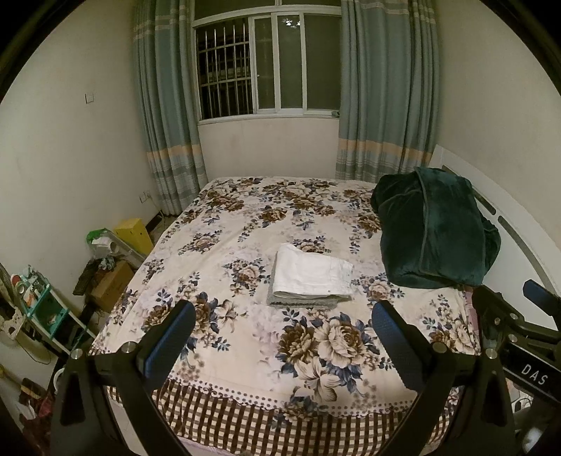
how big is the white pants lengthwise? 29.0 cm
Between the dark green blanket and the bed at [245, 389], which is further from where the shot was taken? the dark green blanket
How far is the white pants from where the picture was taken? 75.6 cm
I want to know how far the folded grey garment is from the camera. 74.1 cm
